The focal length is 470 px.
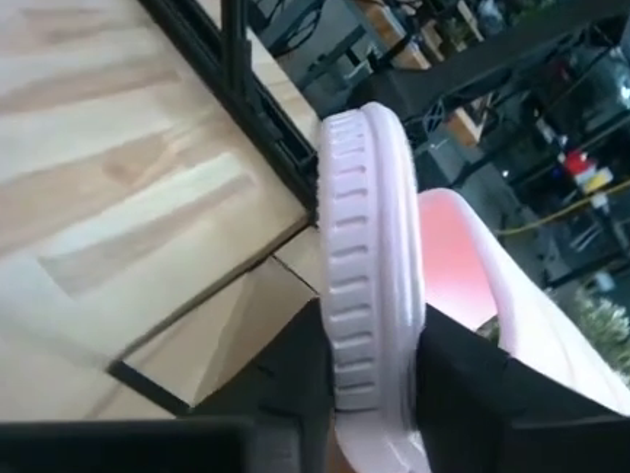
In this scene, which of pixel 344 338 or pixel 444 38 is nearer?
pixel 344 338

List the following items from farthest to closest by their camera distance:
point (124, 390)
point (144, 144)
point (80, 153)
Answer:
point (144, 144) > point (80, 153) > point (124, 390)

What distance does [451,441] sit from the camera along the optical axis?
0.074 m

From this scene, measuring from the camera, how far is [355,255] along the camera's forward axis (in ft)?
0.292

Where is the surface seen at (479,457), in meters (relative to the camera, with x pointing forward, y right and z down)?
(0.064, 0.023, 0.030)

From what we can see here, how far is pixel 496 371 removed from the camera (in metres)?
0.070

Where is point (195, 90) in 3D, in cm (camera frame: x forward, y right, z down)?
(50.2, -12.5, -15.3)

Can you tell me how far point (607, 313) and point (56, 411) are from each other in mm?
406

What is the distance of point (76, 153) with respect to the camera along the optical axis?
352mm

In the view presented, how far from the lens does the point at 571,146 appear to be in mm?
3973

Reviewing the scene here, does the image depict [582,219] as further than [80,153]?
Yes

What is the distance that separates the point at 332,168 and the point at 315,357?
0.129 feet

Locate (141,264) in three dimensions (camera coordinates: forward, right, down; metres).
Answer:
(0.345, -0.124, 0.020)

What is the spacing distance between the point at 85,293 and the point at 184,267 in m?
0.082

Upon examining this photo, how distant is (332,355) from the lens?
8.7 centimetres

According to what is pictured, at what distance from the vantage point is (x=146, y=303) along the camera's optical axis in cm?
33.0

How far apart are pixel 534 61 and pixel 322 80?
244.1cm

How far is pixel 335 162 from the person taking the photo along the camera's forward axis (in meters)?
0.098

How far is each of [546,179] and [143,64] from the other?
427.3 centimetres

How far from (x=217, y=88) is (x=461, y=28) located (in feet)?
4.891

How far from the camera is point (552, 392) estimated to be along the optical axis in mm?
63

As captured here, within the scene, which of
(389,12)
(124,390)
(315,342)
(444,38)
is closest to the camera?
(315,342)

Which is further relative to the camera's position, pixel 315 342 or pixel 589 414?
pixel 315 342
